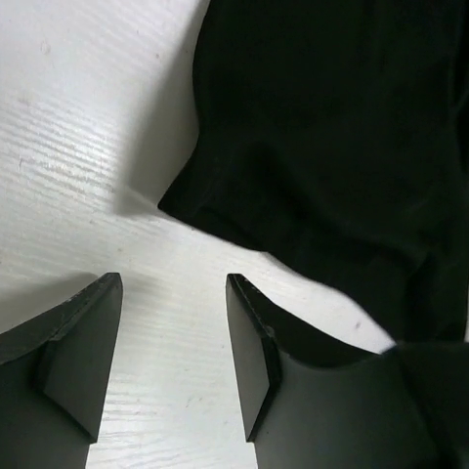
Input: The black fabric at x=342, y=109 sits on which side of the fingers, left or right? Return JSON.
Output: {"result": "right"}
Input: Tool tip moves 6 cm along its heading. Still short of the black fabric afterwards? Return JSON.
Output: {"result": true}
